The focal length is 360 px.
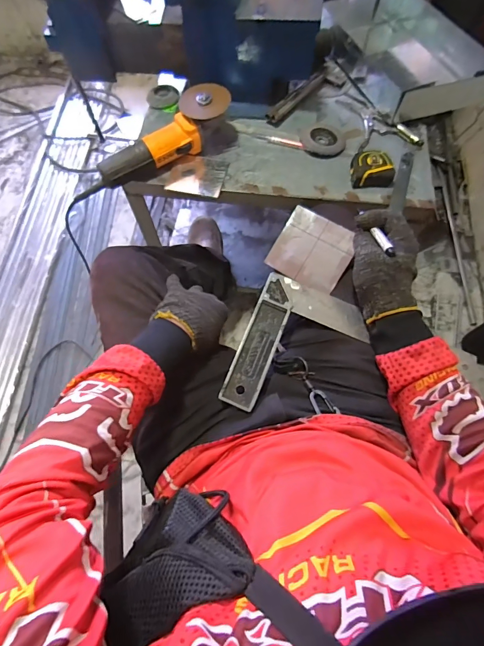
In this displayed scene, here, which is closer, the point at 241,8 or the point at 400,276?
the point at 400,276

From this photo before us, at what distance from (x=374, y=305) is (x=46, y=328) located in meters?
1.060

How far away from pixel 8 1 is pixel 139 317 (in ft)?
6.734

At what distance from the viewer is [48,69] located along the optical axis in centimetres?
166.4

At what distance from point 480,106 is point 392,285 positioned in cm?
138.0

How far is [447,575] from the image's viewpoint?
0.875 ft

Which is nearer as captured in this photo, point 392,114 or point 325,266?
point 325,266

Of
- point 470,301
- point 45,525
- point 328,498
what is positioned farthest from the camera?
point 470,301

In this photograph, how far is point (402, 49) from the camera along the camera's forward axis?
86.9 centimetres

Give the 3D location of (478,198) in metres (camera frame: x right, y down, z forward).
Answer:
(0.808, -0.433, 1.234)

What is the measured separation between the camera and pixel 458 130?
1.421 meters

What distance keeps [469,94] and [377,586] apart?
0.887 meters

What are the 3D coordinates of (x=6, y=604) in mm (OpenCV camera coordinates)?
(-138, 162, 218)

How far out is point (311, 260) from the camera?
530 mm

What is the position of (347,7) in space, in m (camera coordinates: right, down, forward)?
(0.265, -0.790, 0.839)

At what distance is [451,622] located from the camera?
12.7cm

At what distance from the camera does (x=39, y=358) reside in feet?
3.644

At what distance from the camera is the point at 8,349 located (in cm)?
111.2

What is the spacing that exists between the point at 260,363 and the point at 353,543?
22.7 centimetres

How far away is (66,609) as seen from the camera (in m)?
0.227

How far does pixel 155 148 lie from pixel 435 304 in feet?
3.223

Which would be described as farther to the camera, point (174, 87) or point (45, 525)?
point (174, 87)

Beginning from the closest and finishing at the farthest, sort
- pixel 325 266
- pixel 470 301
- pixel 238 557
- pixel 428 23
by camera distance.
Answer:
pixel 238 557
pixel 325 266
pixel 428 23
pixel 470 301
